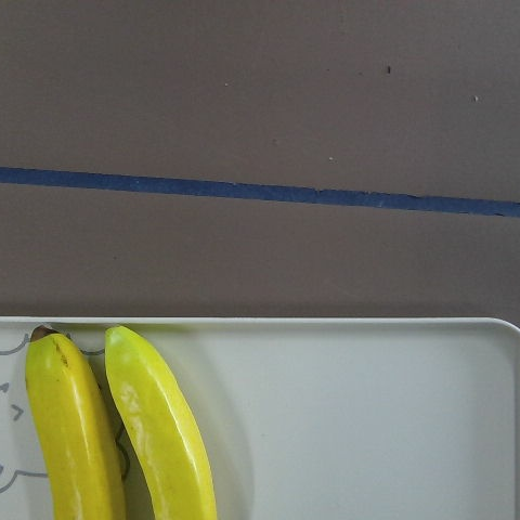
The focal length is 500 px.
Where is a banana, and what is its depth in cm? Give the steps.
Location: (156, 414)
Edge pixels: (129, 435), (192, 413)
Size in the image = sqrt((192 - 129)**2 + (435 - 413)**2) = 67 px
Physical size ~ 3.7 cm
Distance = focal length * physical size / size in the image = 500 * 3.7 / 67 = 27.6 cm
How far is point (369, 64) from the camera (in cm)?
32.9
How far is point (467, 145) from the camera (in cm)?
33.0
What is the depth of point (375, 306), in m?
0.324
